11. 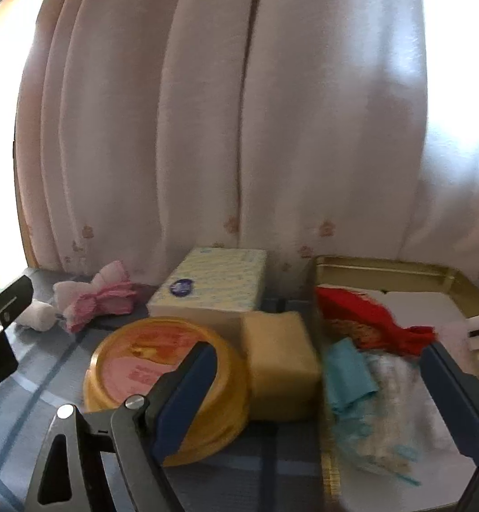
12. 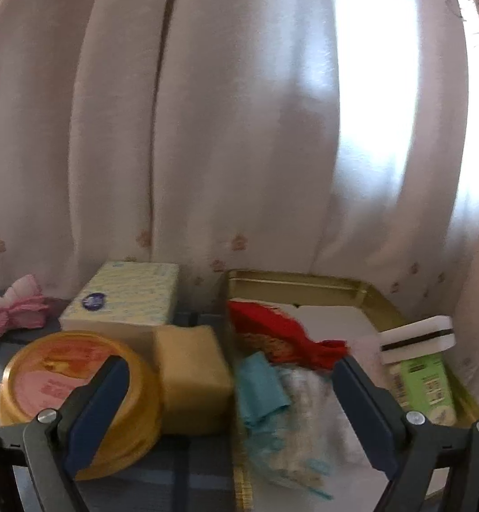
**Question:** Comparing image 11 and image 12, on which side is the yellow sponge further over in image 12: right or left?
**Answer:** left

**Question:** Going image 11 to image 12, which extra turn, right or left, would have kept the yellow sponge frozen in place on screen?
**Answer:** left

